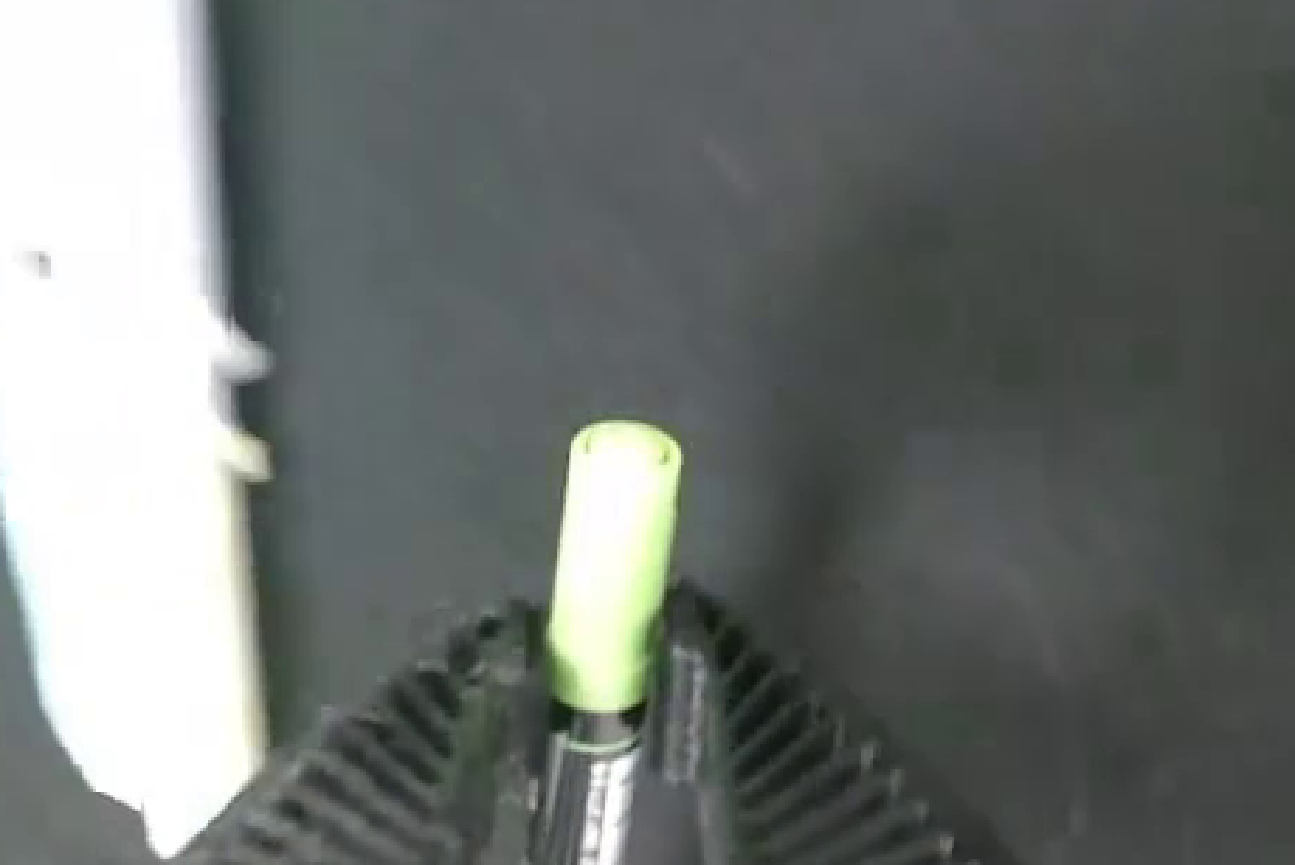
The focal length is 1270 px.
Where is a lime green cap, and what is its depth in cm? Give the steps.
Pixel: (620, 497)
Edges: (559, 559), (665, 573)
Size in pixels = √((665 − 559)² + (573 − 559)²) = 107 px
True size ≈ 1.0 cm
Distance from the camera = focal length × true size ÷ size in pixels = 1270 × 1.0 ÷ 107 = 11.9 cm
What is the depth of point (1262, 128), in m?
0.132
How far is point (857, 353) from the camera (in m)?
0.146
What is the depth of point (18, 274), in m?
0.141
